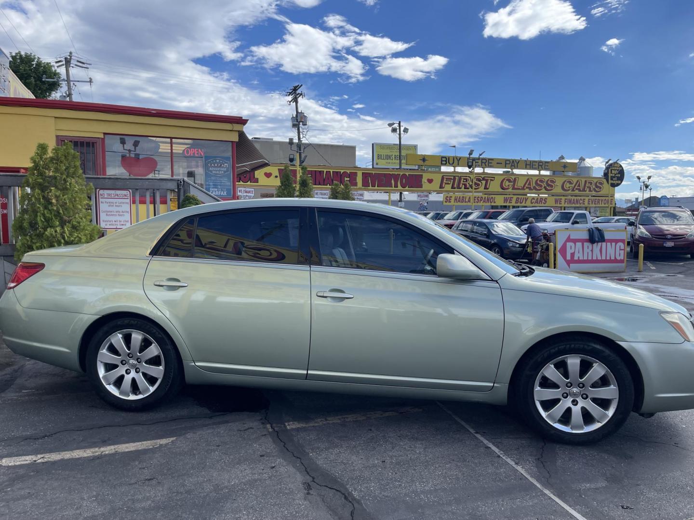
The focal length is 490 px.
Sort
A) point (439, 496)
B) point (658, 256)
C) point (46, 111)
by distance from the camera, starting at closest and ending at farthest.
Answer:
point (439, 496), point (46, 111), point (658, 256)

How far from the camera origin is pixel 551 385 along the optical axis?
3.41m

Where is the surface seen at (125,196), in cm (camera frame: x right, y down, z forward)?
(-356, -102, 795)

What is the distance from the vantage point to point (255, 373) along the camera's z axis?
3646mm

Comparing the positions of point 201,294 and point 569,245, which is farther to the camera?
point 569,245

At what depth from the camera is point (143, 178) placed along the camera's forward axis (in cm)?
791

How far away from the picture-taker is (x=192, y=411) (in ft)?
12.7

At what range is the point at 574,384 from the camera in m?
3.38

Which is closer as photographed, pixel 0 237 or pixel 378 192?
pixel 0 237

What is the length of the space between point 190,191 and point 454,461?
7.75 meters

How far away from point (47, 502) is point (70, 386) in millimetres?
1986

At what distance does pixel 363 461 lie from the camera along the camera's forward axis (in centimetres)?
315

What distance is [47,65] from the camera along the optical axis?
41094 mm

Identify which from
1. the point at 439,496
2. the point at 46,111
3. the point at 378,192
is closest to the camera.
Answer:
the point at 439,496

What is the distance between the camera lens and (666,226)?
16625mm

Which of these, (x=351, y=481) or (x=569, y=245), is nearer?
(x=351, y=481)

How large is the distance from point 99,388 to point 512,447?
10.0 ft

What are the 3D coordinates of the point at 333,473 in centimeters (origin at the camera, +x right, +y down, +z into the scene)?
(-8, 130, 300)

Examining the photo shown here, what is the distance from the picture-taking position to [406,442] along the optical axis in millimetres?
3434

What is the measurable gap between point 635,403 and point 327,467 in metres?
2.15

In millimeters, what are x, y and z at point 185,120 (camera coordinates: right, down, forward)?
(-4171, -3622, 12805)

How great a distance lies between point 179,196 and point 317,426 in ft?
18.6

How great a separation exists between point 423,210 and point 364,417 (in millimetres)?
35680
